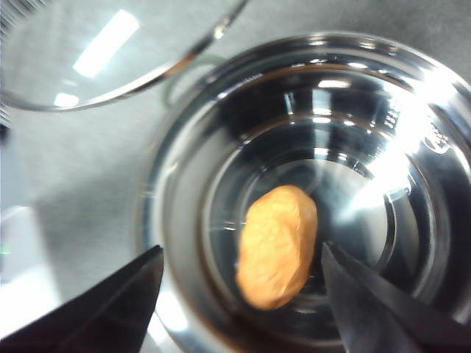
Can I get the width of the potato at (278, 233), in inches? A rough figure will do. 2 in
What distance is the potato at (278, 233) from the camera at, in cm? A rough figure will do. 23 cm
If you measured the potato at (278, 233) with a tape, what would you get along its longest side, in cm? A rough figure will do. 9 cm
